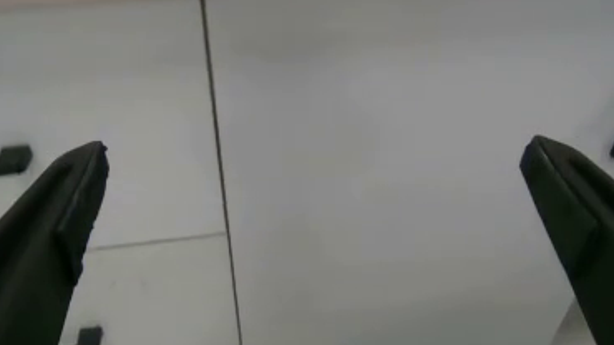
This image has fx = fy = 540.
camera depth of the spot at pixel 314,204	466 millimeters.
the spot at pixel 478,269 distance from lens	565 millimeters.
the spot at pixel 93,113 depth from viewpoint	378 millimeters.
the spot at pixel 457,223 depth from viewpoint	516 millimeters.
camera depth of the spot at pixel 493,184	495 millimeters.
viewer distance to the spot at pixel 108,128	387 millimeters.
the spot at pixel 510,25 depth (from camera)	396 millimeters.
